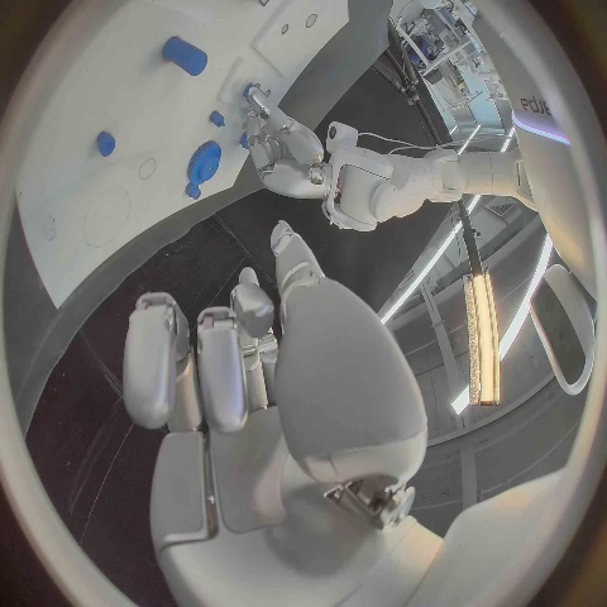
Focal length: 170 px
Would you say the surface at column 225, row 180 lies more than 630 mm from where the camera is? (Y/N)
N

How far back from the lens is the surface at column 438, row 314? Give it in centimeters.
Somewhere near 207.1 cm.

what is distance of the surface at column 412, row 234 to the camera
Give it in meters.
Its depth is about 1.106 m.

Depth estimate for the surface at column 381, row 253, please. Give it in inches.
Its depth is about 46.0 in.

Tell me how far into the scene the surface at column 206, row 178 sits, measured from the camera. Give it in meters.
Approximately 0.223 m.

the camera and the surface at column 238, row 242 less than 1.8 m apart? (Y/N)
Y

